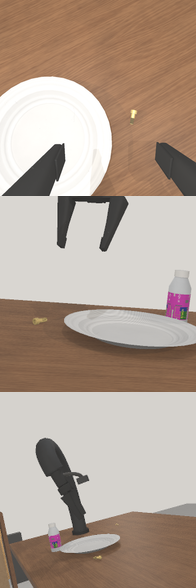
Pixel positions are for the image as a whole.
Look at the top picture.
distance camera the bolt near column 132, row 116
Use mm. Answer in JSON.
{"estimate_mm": 248}
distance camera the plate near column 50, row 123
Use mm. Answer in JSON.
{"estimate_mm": 253}
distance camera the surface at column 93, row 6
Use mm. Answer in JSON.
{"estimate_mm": 305}
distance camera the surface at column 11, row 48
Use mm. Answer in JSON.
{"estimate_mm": 287}
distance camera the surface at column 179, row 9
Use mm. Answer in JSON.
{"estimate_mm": 301}
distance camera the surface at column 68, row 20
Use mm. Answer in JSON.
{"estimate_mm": 298}
